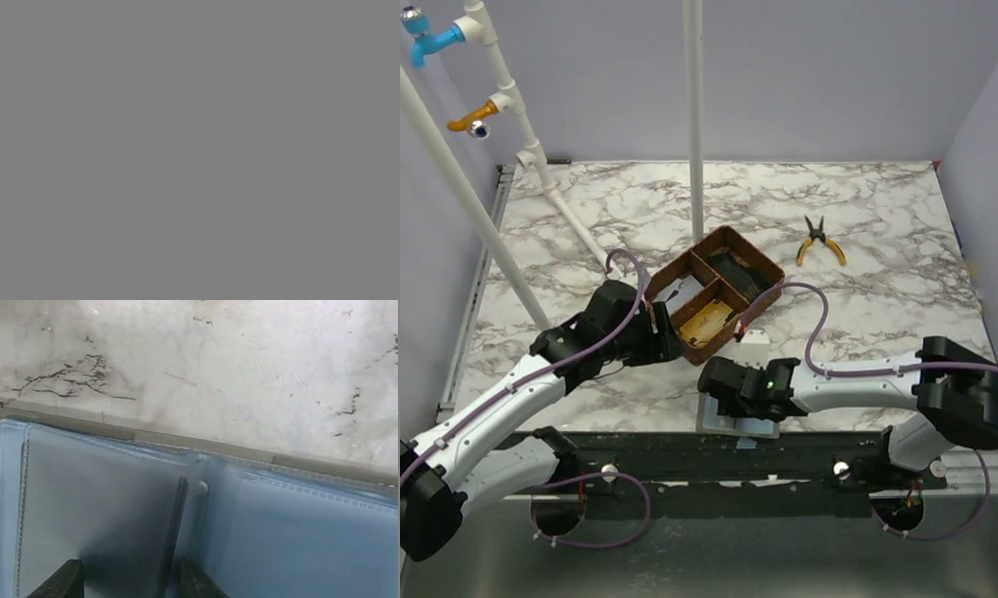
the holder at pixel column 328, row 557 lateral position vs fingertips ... 58mm to the right
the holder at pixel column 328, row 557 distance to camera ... 130mm
